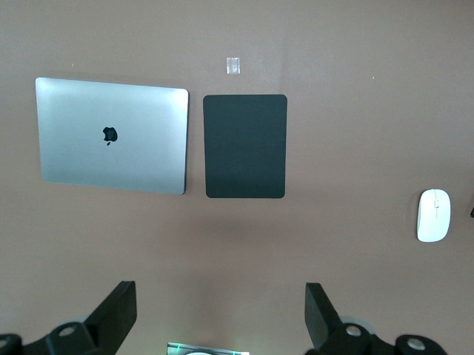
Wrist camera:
Operator: As a shutter curtain closes across the frame starting from the left, which is hidden last, the white mouse or the silver laptop?
Robot: the white mouse
Operator: A case fits the white mouse snugly. Would there be room to spare if the silver laptop were put in it instead?
Robot: no
Operator: The silver laptop sits toward which compass direction, west or east, if this photo was taken with the camera level and looking south?
Robot: east
Operator: Would lifting the white mouse straight up in the picture leave it on the left side of the image?
Robot: no
Operator: If a sorter got both items wrong, which would it have put in the 'large' bin: the silver laptop or the white mouse?
Robot: the white mouse
